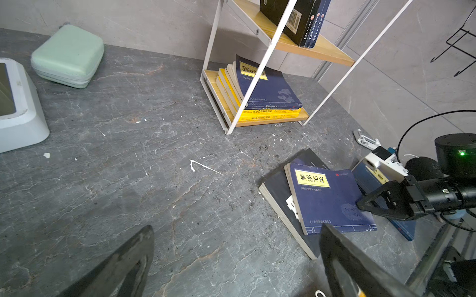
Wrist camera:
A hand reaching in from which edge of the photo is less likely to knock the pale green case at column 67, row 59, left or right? Right.
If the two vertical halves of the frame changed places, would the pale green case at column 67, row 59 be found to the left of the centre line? No.
